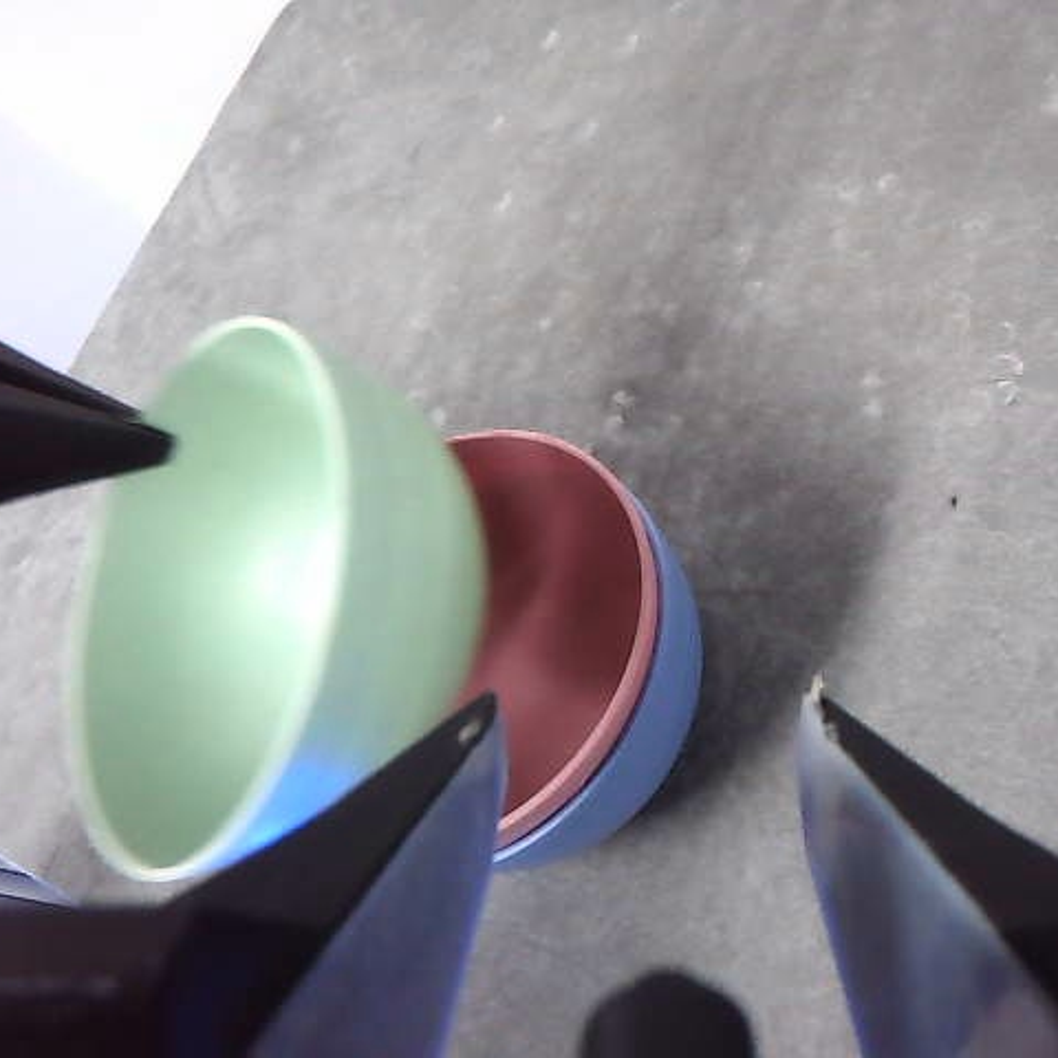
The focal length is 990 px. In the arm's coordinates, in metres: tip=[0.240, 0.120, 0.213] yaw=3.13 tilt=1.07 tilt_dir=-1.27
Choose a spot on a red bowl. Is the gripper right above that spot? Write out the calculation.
Red bowl: at (567, 594)
Where the gripper would land: (995, 995)
Error right in the image ~ -0.133 m
Error up in the image ~ 0.151 m
Image right, in the arm's axes = (cos(yaw), sin(yaw)) = (cos(3.13), sin(3.13)) = (-1.000, 0.012)
Image up, in the arm's axes = (-sin(yaw), cos(yaw)) = (-0.012, -1.000)
Move = error right * image right + error up * image up = -0.133 * (-1.000, 0.012) + 0.151 * (-0.012, -1.000) = (0.131, -0.153) m
New position = tip + move = (0.240, 0.120) + (0.131, -0.153) = (0.371, -0.033) m
Distance to move = sqrt(0.131**2 + (-0.153)**2) = 0.201 m
Lined up (within 0.02 m)? 0.201 >= 0.02, so no
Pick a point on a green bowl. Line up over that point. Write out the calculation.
Green bowl: at (263, 585)
Where the gripper would land: (995, 995)
Error right in the image ~ -0.191 m
Error up in the image ~ 0.120 m
Image right, in the arm's axes = (cos(yaw), sin(yaw)) = (cos(3.13), sin(3.13)) = (-1.000, 0.012)
Image up, in the arm's axes = (-sin(yaw), cos(yaw)) = (-0.012, -1.000)
Move = error right * image right + error up * image up = -0.191 * (-1.000, 0.012) + 0.120 * (-0.012, -1.000) = (0.190, -0.122) m
New position = tip + move = (0.240, 0.120) + (0.190, -0.122) = (0.430, -0.002) m
Distance to move = sqrt(0.190**2 + (-0.122)**2) = 0.226 m
Lined up to begin with (within 0.02 m)? 0.226 >= 0.02, so no
